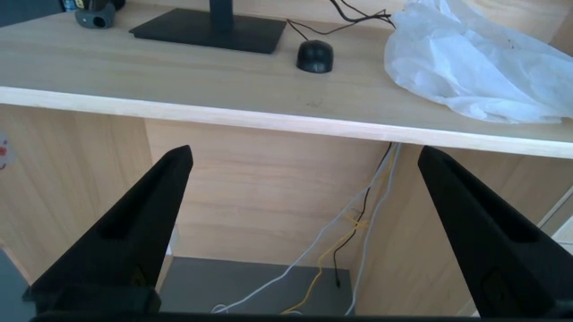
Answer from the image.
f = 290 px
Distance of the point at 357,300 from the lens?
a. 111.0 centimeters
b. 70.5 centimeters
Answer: a
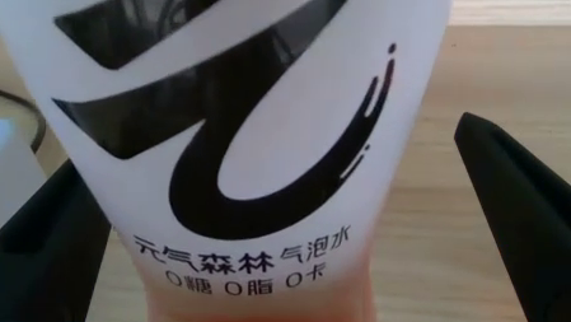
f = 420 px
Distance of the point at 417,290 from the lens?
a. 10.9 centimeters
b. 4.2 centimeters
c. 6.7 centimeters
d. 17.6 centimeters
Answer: d
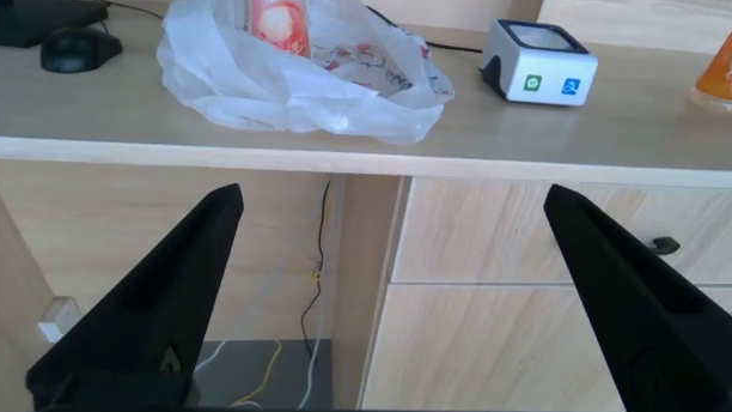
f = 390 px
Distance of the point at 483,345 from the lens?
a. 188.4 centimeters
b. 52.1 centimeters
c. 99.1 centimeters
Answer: b
